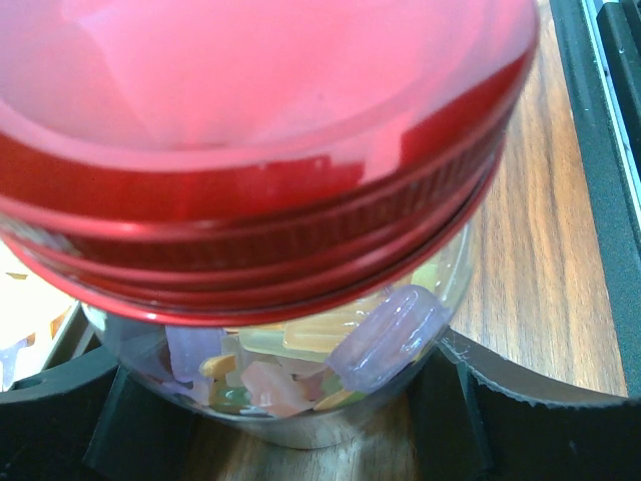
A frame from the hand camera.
Query: Tell me which of the spot at (475,297) and the spot at (577,140) sits nearer to the lens.
Result: spot at (475,297)
Query: The spot at (512,224) or the spot at (602,390): which one is farther away from the camera?
Result: spot at (512,224)
Query: Give me the range from the camera to the spot at (501,280). I need it in millimetres.
Result: 167
Query: Tell me how far into the scene the spot at (48,377) sits, measured from the camera. I need it in millimetres.
Result: 75
Query: What's the camera's distance to the spot at (206,403), in millimetres?
Result: 80
